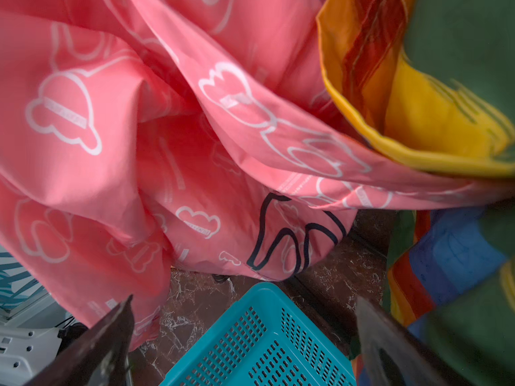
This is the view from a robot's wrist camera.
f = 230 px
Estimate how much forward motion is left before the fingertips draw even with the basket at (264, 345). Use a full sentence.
Along the tool axis, the basket at (264, 345) sits beyond the tool tip by 18.2 centimetres.
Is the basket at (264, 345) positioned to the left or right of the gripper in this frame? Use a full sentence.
In this image, the basket at (264, 345) sits on the gripper's right.
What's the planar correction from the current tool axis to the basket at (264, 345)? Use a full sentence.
The in-plane displacement from the gripper axis to the basket at (264, 345) amounts to 3.5 centimetres to the right and 34.3 centimetres down.
